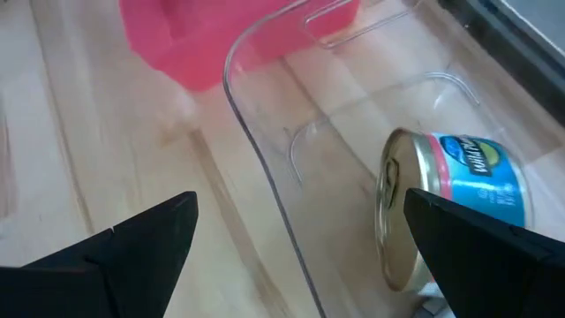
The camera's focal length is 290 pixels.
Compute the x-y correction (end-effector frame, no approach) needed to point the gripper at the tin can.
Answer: 2.8 in right, then 0.3 in up
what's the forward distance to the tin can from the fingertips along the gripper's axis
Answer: 0.8 in
